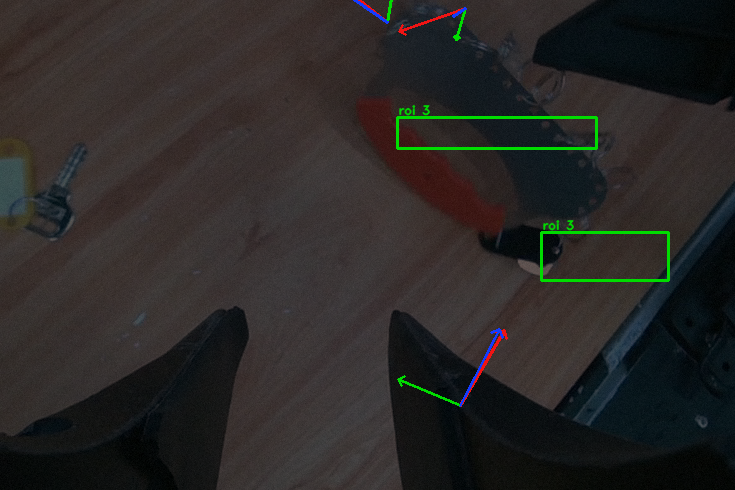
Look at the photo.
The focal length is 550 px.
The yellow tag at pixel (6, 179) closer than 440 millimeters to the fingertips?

Yep

